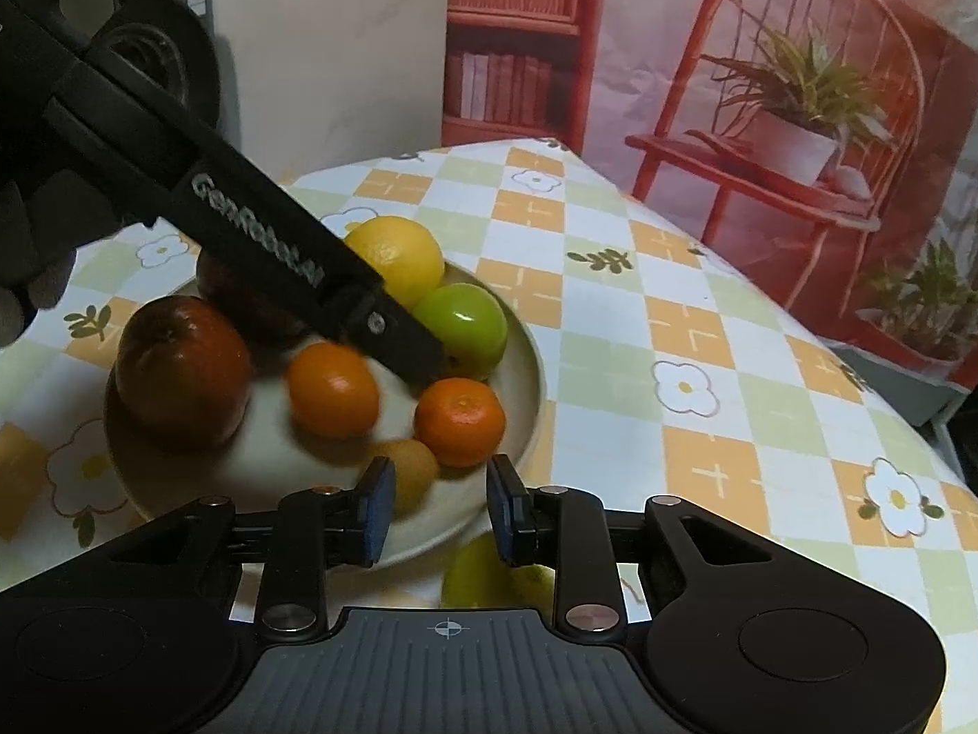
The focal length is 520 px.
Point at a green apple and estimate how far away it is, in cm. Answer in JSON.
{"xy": [459, 314], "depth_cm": 21.9}
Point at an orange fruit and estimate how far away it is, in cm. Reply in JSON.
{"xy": [333, 388], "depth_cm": 19.3}
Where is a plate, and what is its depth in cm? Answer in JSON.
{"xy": [272, 460], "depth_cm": 20.5}
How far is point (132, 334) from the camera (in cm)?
17.7
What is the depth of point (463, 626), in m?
0.057
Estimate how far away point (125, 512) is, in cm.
18.2
